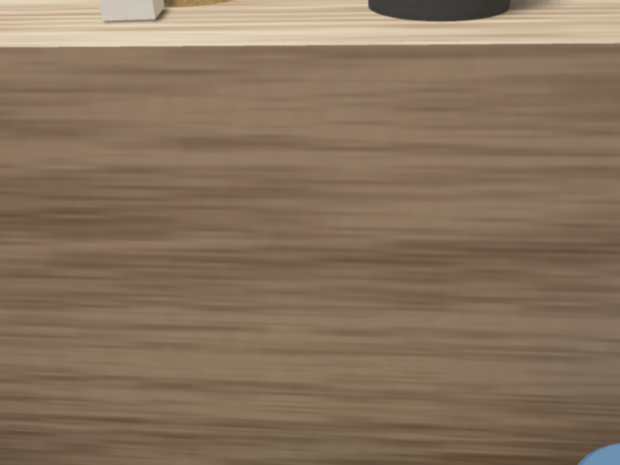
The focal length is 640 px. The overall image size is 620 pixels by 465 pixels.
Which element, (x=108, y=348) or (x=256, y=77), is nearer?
(x=256, y=77)

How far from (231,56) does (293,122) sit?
0.114 ft

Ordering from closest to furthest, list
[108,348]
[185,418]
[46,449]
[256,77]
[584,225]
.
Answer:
[256,77], [584,225], [108,348], [185,418], [46,449]

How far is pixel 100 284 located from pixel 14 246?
0.140 feet

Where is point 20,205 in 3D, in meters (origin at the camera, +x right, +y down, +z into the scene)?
(-0.130, -0.012, 0.286)

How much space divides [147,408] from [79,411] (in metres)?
0.040

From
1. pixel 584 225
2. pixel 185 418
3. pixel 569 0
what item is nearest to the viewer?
pixel 584 225

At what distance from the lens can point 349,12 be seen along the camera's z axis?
28.2 centimetres

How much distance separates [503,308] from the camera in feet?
0.963

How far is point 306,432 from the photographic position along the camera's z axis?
0.348 m

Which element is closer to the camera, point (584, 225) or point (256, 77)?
point (256, 77)

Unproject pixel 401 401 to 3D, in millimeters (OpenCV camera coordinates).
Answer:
(48, 87, 330)

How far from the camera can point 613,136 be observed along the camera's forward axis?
0.809ft

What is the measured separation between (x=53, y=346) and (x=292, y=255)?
14.1 centimetres

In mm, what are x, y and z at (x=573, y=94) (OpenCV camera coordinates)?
(99, -52, 239)

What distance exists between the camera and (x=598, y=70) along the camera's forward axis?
23.4cm

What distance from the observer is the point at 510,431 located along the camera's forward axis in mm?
335

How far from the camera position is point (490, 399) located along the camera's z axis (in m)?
0.324

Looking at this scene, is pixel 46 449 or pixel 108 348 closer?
pixel 108 348

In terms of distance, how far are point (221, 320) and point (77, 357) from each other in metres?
0.084

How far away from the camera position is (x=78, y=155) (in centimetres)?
27.0

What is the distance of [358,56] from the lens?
9.39 inches

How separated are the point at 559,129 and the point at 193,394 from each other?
224 millimetres
